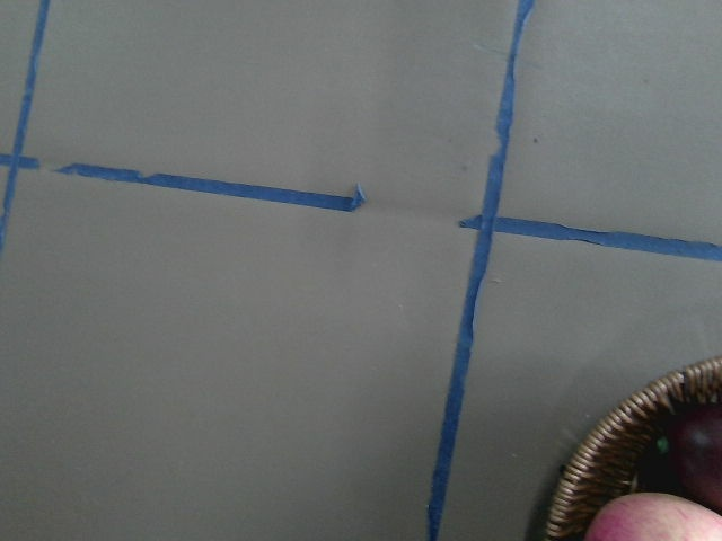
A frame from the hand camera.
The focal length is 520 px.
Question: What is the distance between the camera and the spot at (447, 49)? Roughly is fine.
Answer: 14 in.

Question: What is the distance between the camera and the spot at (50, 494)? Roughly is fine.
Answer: 16 in.

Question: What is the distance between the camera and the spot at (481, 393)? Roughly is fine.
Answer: 13 in.

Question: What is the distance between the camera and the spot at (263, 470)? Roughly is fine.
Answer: 14 in.

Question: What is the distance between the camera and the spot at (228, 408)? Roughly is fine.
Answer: 15 in.

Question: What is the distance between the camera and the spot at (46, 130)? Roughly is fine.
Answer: 17 in.

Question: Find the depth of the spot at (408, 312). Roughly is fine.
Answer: 14 in.

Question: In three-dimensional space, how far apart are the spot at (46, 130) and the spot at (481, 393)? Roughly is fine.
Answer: 16 in.

